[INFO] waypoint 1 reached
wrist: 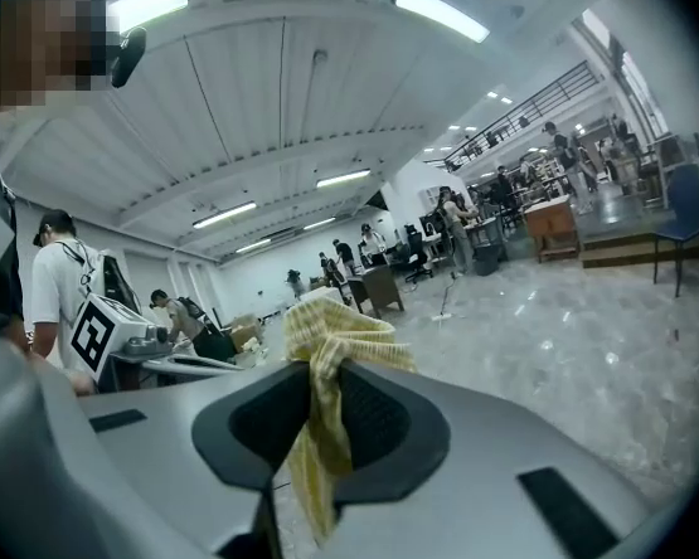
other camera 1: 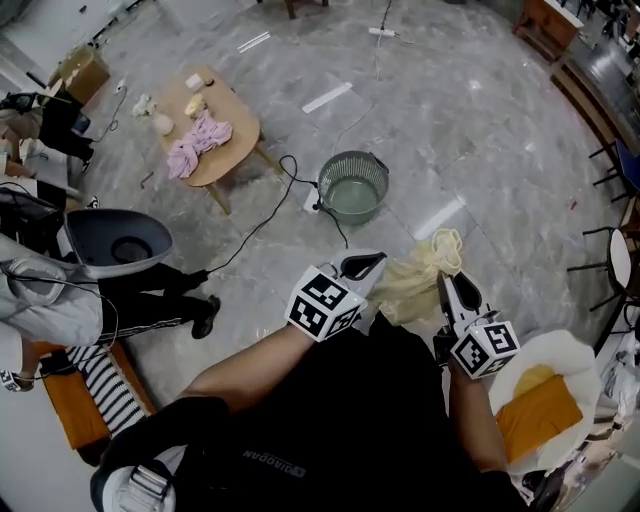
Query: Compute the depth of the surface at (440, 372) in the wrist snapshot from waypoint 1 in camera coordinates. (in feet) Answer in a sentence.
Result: The z-distance from the camera to the surface at (440, 372) in the wrist snapshot from waypoint 1 is 4.6 feet.
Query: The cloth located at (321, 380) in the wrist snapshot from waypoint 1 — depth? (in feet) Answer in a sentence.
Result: The depth of the cloth located at (321, 380) in the wrist snapshot from waypoint 1 is 0.3 feet.
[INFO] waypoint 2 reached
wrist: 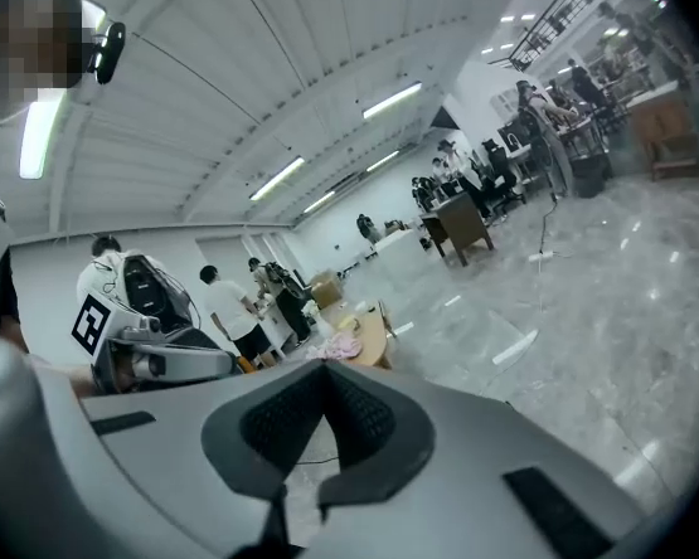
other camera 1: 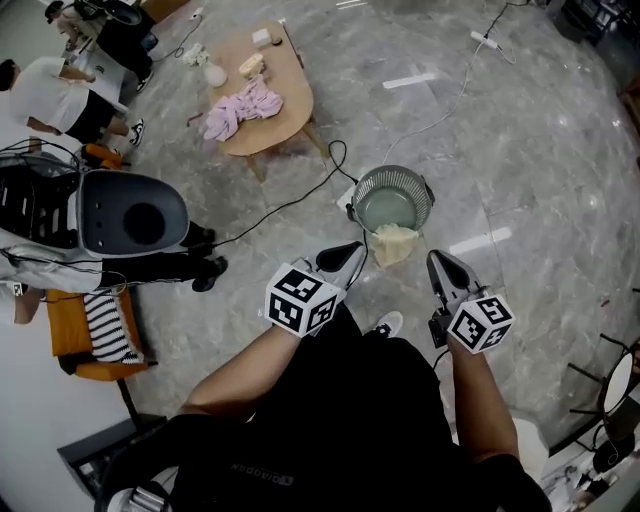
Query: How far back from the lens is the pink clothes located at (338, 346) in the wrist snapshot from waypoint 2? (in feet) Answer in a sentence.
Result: The pink clothes located at (338, 346) in the wrist snapshot from waypoint 2 has a depth from the camera of 3.5 feet.
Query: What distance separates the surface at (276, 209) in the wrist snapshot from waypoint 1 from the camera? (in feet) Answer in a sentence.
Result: Along the camera's viewing axis, the surface at (276, 209) in the wrist snapshot from waypoint 1 is 13.1 feet out.
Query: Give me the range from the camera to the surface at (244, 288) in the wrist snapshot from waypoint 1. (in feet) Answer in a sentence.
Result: In camera coordinates, the surface at (244, 288) in the wrist snapshot from waypoint 1 has a depth of 14.9 feet.
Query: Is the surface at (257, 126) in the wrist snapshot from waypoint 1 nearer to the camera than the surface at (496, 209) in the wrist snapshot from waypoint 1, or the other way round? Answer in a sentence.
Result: Of the surface at (257, 126) in the wrist snapshot from waypoint 1 and the surface at (496, 209) in the wrist snapshot from waypoint 1, the one nearer the lens is the surface at (257, 126) in the wrist snapshot from waypoint 1.
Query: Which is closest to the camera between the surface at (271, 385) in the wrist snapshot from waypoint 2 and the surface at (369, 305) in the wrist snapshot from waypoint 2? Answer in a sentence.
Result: When the surface at (271, 385) in the wrist snapshot from waypoint 2 and the surface at (369, 305) in the wrist snapshot from waypoint 2 are compared by distance to the camera, the closer is the surface at (271, 385) in the wrist snapshot from waypoint 2.
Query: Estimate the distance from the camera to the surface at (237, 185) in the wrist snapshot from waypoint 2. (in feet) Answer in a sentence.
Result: By my estimate, the surface at (237, 185) in the wrist snapshot from waypoint 2 is 9.4 feet from the camera.
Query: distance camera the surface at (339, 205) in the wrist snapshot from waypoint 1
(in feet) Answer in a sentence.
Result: The z-distance from the camera to the surface at (339, 205) in the wrist snapshot from waypoint 1 is 16.3 feet.
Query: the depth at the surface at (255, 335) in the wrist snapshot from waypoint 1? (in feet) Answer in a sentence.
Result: The range from the camera to the surface at (255, 335) in the wrist snapshot from waypoint 1 is 12.3 feet.
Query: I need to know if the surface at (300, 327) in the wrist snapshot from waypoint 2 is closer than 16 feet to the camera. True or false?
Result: True
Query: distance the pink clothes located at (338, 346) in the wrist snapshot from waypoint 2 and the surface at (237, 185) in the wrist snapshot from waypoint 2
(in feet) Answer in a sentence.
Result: The surface at (237, 185) in the wrist snapshot from waypoint 2 lies at a distance from the pink clothes located at (338, 346) in the wrist snapshot from waypoint 2 of about 11.0 feet.
